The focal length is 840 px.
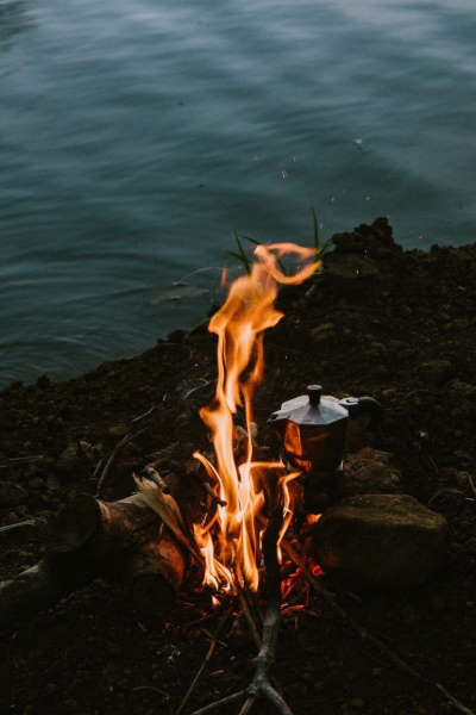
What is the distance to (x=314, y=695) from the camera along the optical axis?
2.47 m

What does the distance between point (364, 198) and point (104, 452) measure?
185 inches

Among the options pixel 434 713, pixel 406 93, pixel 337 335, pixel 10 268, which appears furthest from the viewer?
pixel 406 93

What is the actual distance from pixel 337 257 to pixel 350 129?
4314 mm

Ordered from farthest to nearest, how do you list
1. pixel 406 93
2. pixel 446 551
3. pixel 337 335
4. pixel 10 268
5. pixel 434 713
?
pixel 406 93, pixel 10 268, pixel 337 335, pixel 446 551, pixel 434 713

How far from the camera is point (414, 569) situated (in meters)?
2.80

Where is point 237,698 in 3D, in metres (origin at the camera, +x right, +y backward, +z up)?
(0.00, -2.43, -0.99)

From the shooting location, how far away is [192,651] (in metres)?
2.66

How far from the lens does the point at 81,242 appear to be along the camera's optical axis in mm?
7441

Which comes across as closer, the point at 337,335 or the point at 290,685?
the point at 290,685

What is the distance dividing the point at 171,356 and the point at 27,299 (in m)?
2.07

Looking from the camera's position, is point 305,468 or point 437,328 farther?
point 437,328

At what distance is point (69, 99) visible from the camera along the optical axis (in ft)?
36.6

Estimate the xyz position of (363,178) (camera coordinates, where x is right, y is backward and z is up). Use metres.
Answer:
(1.23, -8.23, 1.76)

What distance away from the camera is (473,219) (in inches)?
294

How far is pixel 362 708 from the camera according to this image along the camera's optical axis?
2.41 m

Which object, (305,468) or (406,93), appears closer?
(305,468)

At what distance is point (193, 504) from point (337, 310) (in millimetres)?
2198

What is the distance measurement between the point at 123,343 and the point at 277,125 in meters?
4.48

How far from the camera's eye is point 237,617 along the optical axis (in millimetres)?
2756

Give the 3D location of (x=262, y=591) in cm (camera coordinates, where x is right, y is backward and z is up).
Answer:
(8, -288, -81)

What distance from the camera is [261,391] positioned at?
4.15 m

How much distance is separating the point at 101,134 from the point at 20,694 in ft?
26.9
